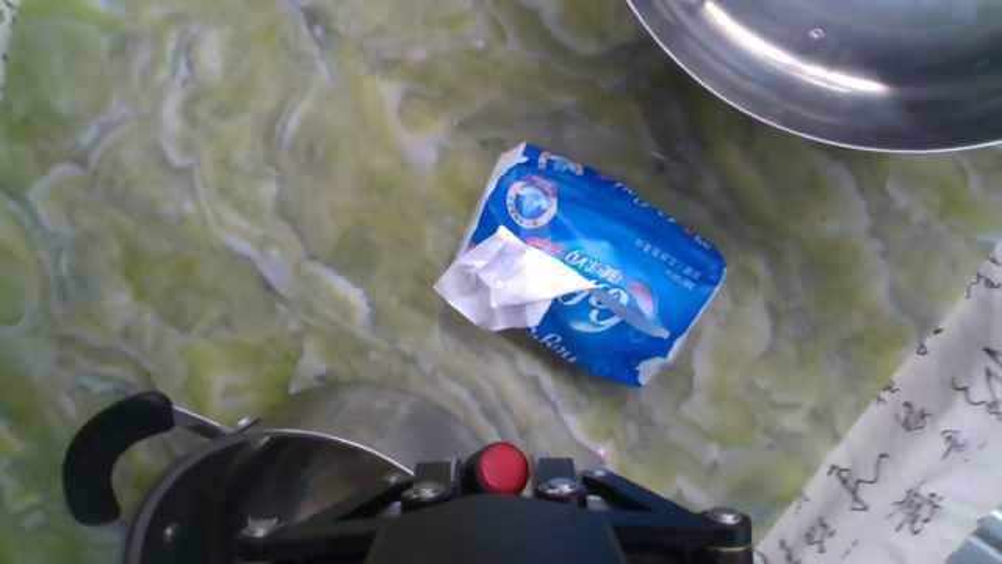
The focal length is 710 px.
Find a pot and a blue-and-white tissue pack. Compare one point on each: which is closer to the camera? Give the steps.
Pot: at (279, 467), depth ≈ 49.0 cm
Blue-and-white tissue pack: at (580, 268), depth ≈ 41.0 cm
Depths: 41.0 < 49.0
Answer: blue-and-white tissue pack
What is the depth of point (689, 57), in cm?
30.5
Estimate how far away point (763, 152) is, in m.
0.42
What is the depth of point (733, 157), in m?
0.42
